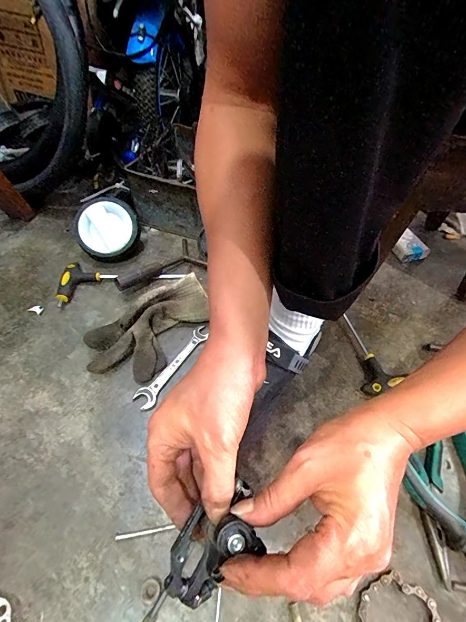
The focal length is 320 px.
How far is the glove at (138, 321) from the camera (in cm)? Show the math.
Opposite edges: (88, 371), (205, 291)
Physical size parallel to the image plane ~ 21.2 cm
Size in the image = sqrt((205 - 88)**2 + (371 - 291)**2) = 142 px
Distance from the camera = focal length * physical size / size in the image = 320 * 21.2 / 142 = 47.8 cm
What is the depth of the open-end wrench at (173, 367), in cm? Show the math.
Opposite edges: (208, 336), (139, 409)
Physical size parallel to the image plane ~ 14.2 cm
Size in the image = sqrt((208 - 139)**2 + (409 - 336)**2) = 100 px
Distance from the camera = focal length * physical size / size in the image = 320 * 14.2 / 100 = 45.4 cm
